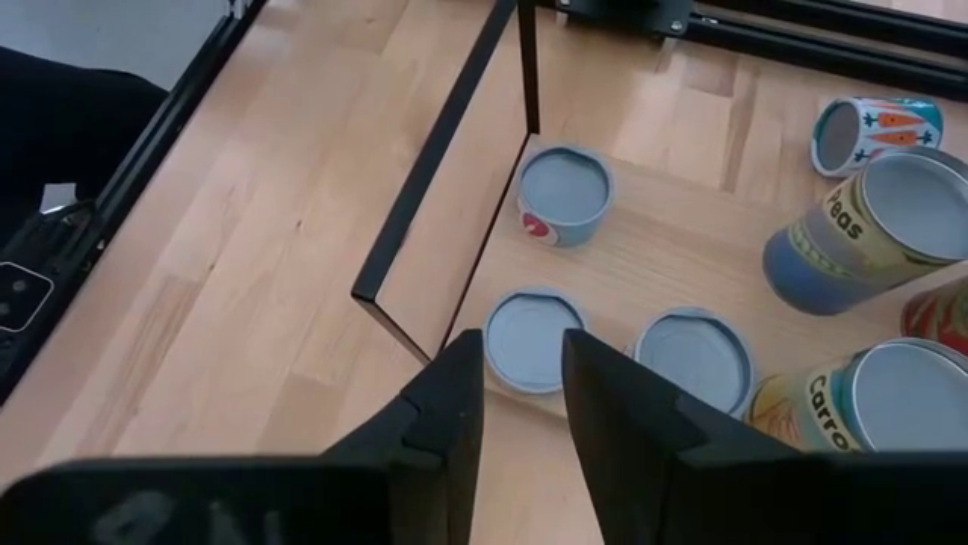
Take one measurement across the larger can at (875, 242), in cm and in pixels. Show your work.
Physical size ≈ 6.1 cm
Edge pixels: (848, 179), (894, 286)
Size in pixels = sqrt((894 - 848)^2 + (286 - 179)^2) = 116 px
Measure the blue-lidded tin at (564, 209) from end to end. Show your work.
Physical size ≈ 7.0 cm
Edge pixels: (561, 246), (570, 146)
Size in pixels = sqrt((570 - 561)^2 + (246 - 146)^2) = 100 px
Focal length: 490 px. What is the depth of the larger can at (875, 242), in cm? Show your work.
Depth = focal length * physical size / size in pixels = 490 * 6.1 / 116 = 25.8 cm
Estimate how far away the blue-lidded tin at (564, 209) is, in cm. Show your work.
Depth = focal length * physical size / size in pixels = 490 * 7.0 / 100 = 34.3 cm
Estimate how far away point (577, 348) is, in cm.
9.3
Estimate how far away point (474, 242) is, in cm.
38.9
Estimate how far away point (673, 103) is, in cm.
43.6
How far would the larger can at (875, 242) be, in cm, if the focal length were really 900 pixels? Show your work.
Depth = focal length * physical size / size in pixels = 900 * 6.1 / 116 = 47.3 cm
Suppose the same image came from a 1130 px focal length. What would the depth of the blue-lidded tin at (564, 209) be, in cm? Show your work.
Depth = focal length * physical size / size in pixels = 1130 * 7.0 / 100 = 79.1 cm
